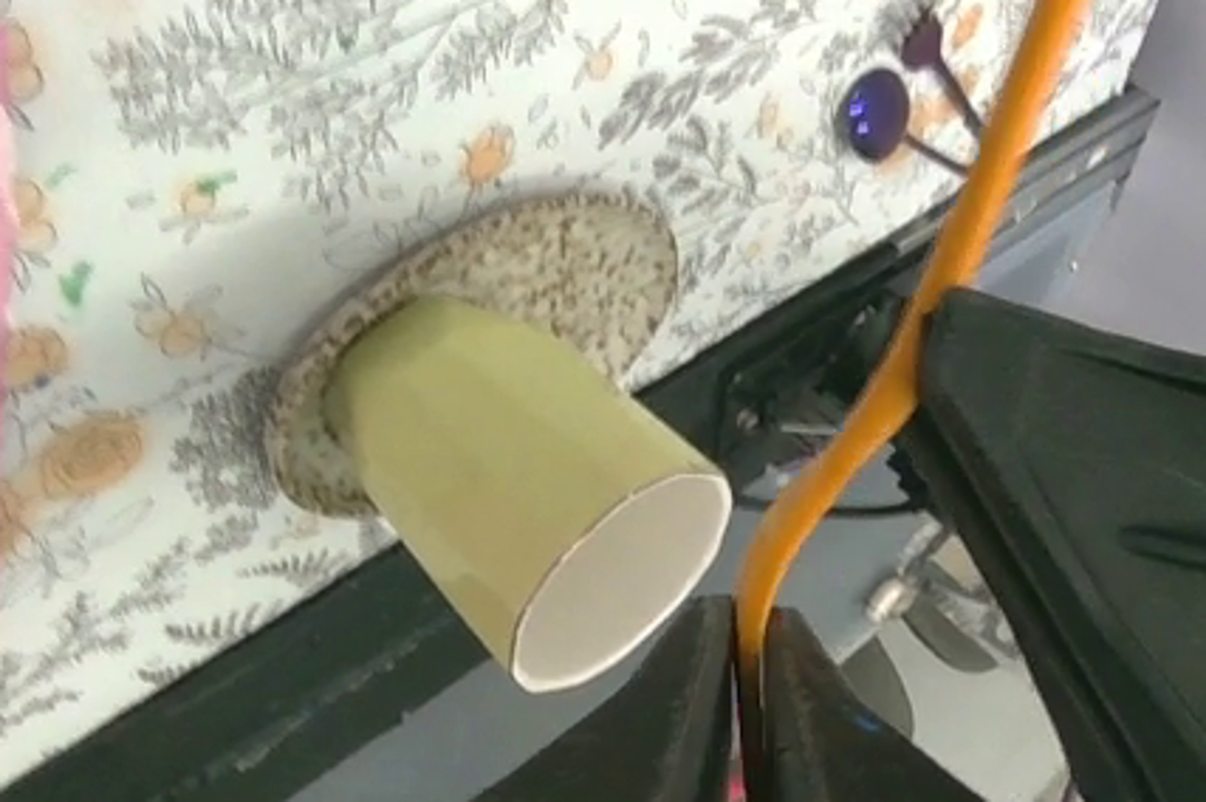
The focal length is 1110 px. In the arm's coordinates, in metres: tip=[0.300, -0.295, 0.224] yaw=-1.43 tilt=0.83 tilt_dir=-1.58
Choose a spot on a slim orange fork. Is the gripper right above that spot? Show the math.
Slim orange fork: at (885, 405)
Where the gripper would land: (29, 5)
Offset right in the image ≈ 0.022 m
Offset up in the image ≈ 0.029 m (measured parallel to the ground, though from here the point appears below the landing spot)
Image right, in the arm's axes = (cos(yaw), sin(yaw)) = (cos(-1.43), sin(-1.43)) = (0.140, -0.990)
Image up, in the arm's axes = (-sin(yaw), cos(yaw)) = (0.990, 0.140)
Move = offset right · image right + offset up · image up = 0.022 · (0.140, -0.990) + 0.029 · (0.990, 0.140) = (0.032, -0.018) m
Goal = tip + move = (0.300, -0.295) + (0.032, -0.018) = (0.332, -0.313) m
Length of the move = √(0.032² + (-0.018)²) = 0.037 m
Lined up (within 0.02 m)? 0.037 ≥ 0.02, so no
